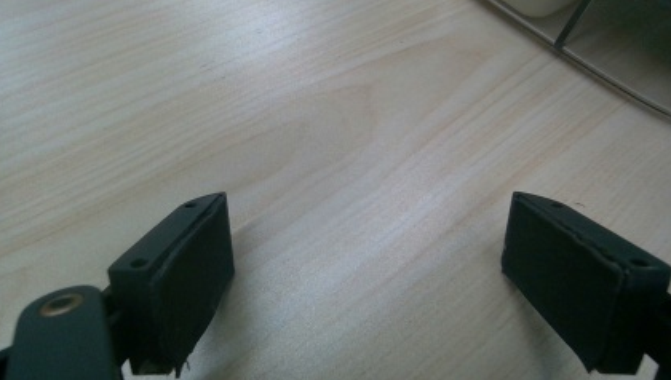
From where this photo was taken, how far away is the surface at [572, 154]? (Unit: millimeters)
124 mm
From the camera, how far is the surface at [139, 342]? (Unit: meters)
0.062 m
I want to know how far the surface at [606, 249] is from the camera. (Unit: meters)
0.063 m
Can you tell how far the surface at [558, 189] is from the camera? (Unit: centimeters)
11.7 cm
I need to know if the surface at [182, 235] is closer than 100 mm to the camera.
Yes
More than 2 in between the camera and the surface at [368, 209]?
Yes
